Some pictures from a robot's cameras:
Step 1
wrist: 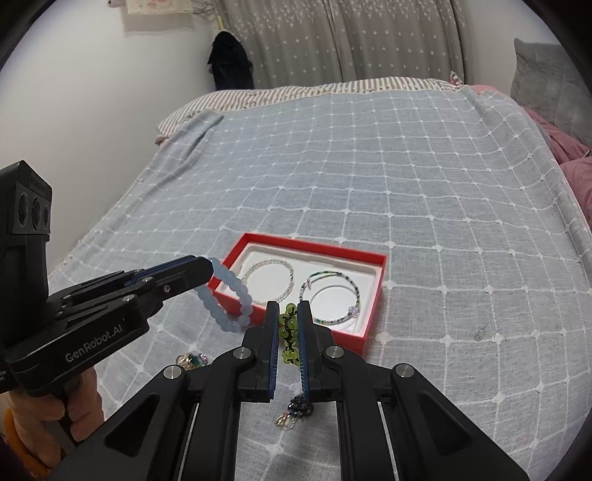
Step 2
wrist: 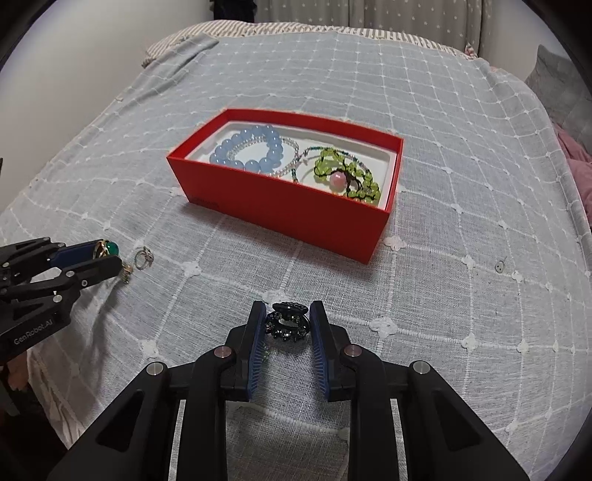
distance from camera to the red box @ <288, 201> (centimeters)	14.5
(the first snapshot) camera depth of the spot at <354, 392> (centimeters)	5.6
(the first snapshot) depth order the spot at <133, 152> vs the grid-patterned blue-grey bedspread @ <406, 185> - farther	spot at <133, 152>
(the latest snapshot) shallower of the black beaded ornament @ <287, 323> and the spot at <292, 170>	black beaded ornament @ <287, 323>
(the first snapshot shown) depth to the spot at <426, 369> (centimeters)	17.8
